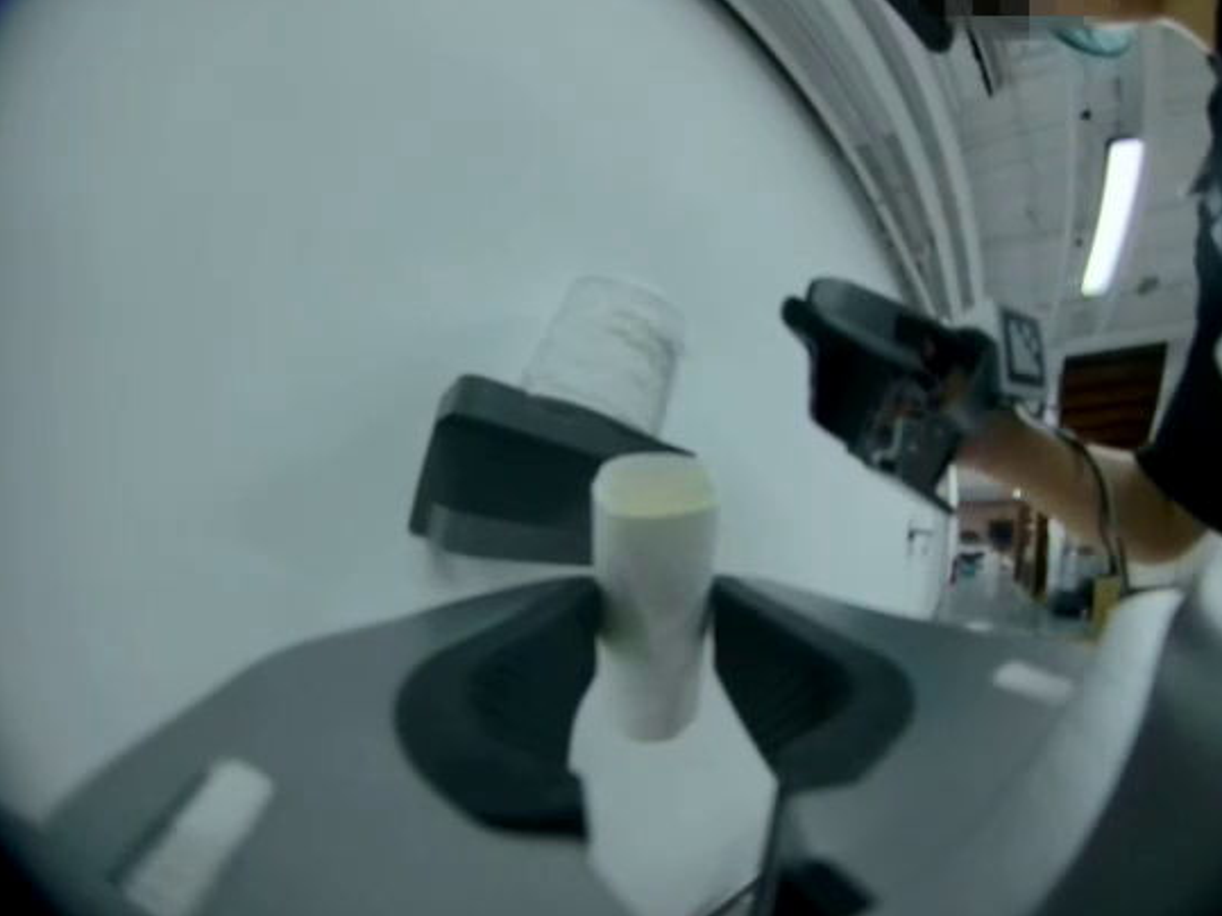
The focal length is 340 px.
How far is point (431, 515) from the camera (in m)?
0.173
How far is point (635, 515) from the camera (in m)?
0.080
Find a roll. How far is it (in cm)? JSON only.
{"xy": [606, 345], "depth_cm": 20.5}
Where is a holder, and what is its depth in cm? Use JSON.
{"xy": [520, 488], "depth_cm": 24.6}
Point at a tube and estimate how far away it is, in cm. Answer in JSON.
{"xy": [654, 588], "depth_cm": 8.4}
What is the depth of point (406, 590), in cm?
18.7
